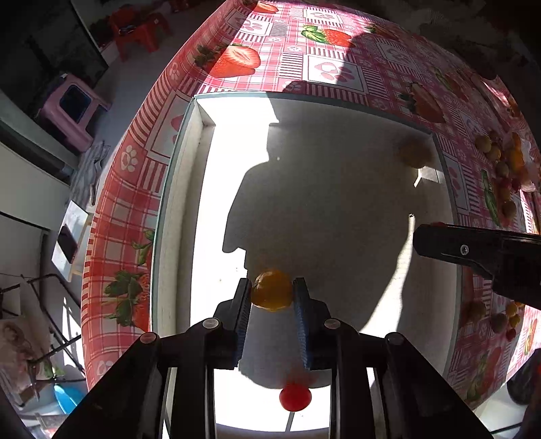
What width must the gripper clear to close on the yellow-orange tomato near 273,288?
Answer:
2.3 cm.
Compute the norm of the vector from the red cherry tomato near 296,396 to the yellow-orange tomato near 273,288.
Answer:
7.8 cm.
